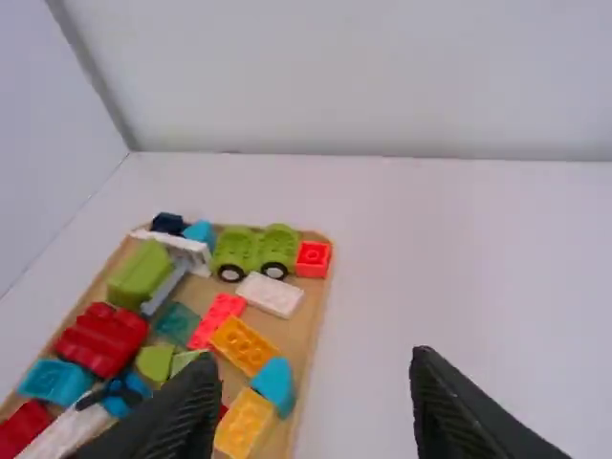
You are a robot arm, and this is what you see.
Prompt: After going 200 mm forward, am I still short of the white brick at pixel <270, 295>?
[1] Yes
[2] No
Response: 1

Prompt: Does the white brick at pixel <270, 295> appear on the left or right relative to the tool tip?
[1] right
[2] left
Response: 2

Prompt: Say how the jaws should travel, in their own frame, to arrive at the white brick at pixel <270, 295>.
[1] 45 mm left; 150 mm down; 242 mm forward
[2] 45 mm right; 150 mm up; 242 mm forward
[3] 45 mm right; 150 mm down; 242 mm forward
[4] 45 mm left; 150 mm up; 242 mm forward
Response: 1

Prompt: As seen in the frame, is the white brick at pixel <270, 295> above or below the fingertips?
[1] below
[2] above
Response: 2

